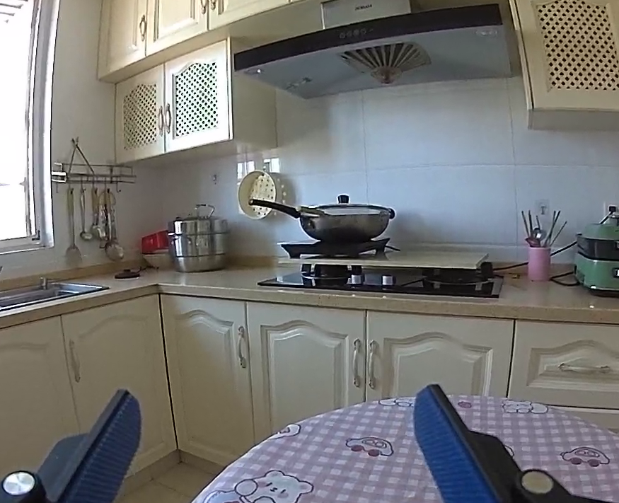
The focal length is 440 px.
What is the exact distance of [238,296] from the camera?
4.518 feet

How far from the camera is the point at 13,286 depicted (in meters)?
1.497

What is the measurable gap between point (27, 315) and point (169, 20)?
1337mm

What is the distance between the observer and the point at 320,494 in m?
0.436

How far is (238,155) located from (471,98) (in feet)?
3.593

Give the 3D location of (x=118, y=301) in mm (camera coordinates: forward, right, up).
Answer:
(1382, -650, -164)

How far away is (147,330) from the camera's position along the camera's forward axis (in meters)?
1.495

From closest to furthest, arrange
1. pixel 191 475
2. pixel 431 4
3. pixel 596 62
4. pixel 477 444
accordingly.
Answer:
1. pixel 477 444
2. pixel 596 62
3. pixel 431 4
4. pixel 191 475

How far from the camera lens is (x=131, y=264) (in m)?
2.071

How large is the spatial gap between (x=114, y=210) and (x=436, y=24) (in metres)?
1.673

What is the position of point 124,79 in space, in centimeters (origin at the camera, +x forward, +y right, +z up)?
(193.5, -90.8, 88.2)

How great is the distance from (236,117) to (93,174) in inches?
30.82

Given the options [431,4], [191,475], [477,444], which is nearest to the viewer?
[477,444]

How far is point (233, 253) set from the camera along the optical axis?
6.805ft

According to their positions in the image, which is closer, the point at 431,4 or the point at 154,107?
the point at 431,4

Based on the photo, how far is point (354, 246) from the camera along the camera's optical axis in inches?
54.56

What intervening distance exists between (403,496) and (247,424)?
110.5cm

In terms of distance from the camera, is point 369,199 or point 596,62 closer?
point 596,62

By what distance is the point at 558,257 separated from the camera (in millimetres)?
1404

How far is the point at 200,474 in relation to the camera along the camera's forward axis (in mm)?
1547

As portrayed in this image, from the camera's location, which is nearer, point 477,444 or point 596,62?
point 477,444

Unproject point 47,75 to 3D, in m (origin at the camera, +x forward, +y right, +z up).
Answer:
(1.664, -1.206, 0.858)

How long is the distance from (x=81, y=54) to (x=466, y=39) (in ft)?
5.725
